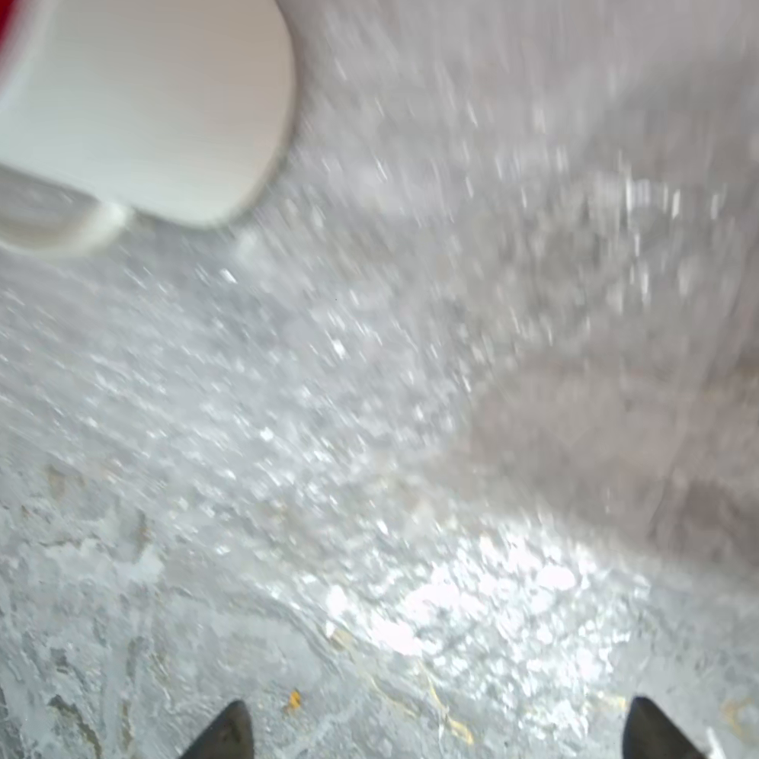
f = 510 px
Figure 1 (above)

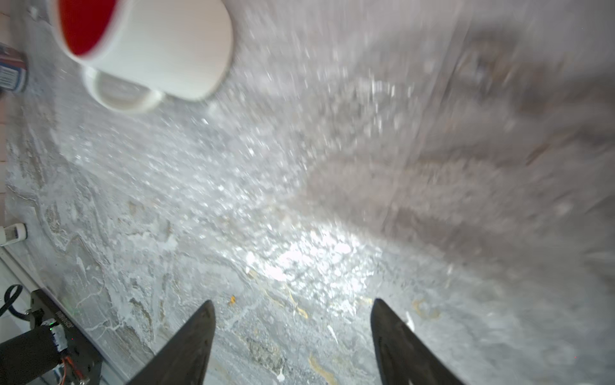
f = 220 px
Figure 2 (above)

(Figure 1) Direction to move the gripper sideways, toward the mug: left.
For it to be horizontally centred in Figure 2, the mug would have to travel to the right.
